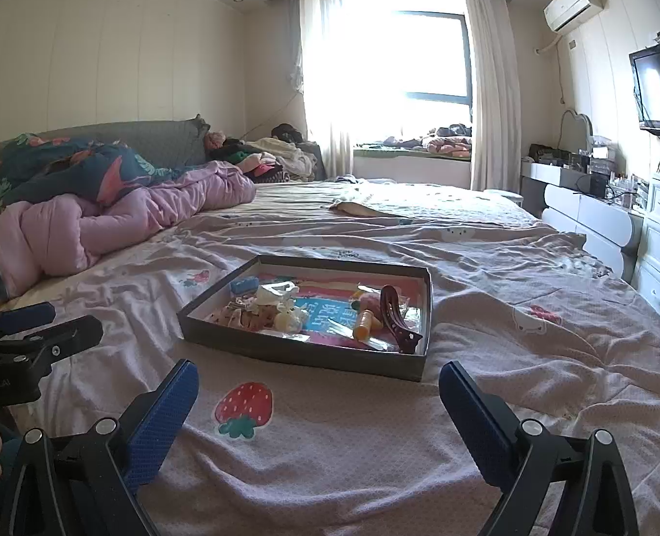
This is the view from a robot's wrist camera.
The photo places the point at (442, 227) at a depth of 2 feet.
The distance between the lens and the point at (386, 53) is 9 feet.
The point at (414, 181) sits 9 feet from the camera.
